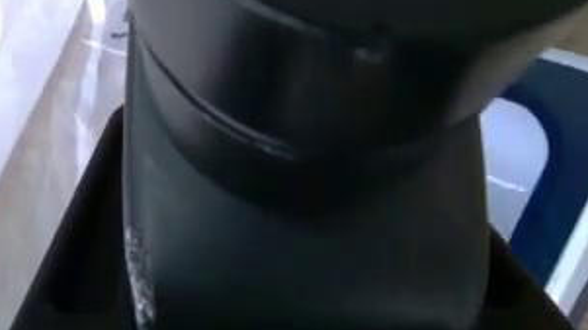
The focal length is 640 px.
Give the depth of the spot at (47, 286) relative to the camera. Somewhere near 8.1 centimeters.
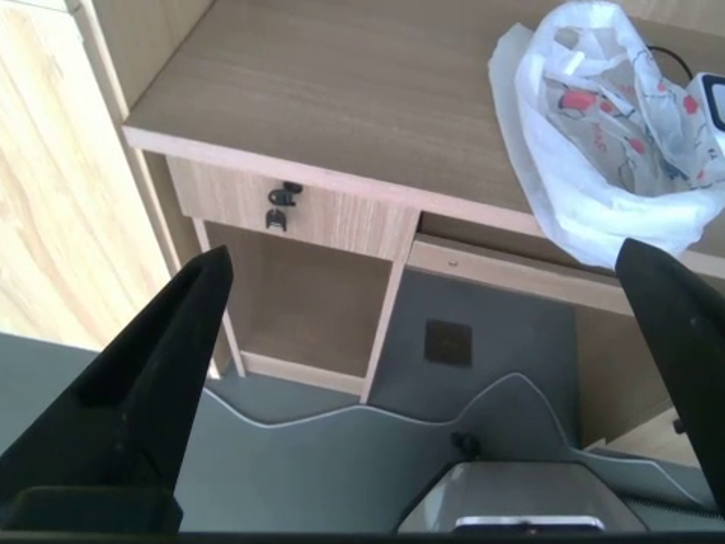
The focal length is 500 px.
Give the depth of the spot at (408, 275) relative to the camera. Somewhere near 131.7 centimeters.
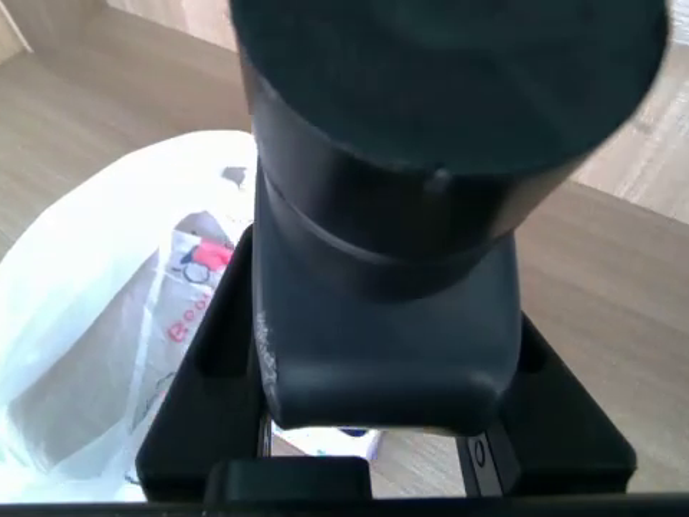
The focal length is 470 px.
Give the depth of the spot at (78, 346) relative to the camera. Somewhere near 38.8 centimeters.
